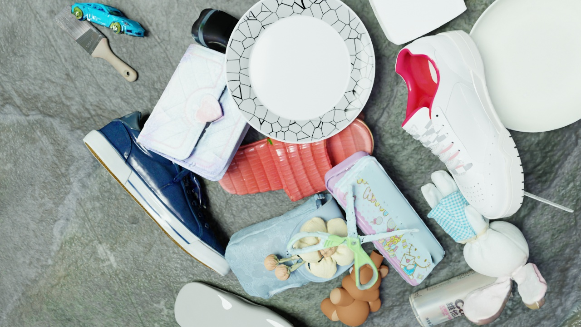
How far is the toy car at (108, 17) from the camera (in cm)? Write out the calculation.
Edges: (71, 5), (145, 32)
Physical size across the view ≈ 11.3 cm
Apparent size = √((145 - 71)² + (32 - 5)²) = 79 px
Focal length ≈ 420 px
Depth = focal length · physical size / apparent size = 420 · 11.3 / 79 = 60.1 cm
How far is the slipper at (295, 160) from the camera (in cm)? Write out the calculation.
Edges: (218, 180), (374, 145)
Physical size across the view ≈ 22.7 cm
Apparent size = √((374 - 218)² + (180 - 145)²) = 160 px
Depth = focal length · physical size / apparent size = 420 · 22.7 / 160 = 59.6 cm
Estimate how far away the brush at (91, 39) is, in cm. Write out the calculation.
Edges: (60, 11), (135, 80)
Physical size across the view ≈ 15.4 cm
Apparent size = √((135 - 60)² + (80 - 11)²) = 102 px
Depth = focal length · physical size / apparent size = 420 · 15.4 / 102 = 63.4 cm
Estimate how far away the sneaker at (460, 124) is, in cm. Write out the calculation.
Edges: (420, 38), (492, 219)
Physical size across the view ≈ 23.6 cm
Apparent size = √((492 - 420)² + (219 - 38)²) = 195 px
Depth = focal length · physical size / apparent size = 420 · 23.6 / 195 = 50.8 cm
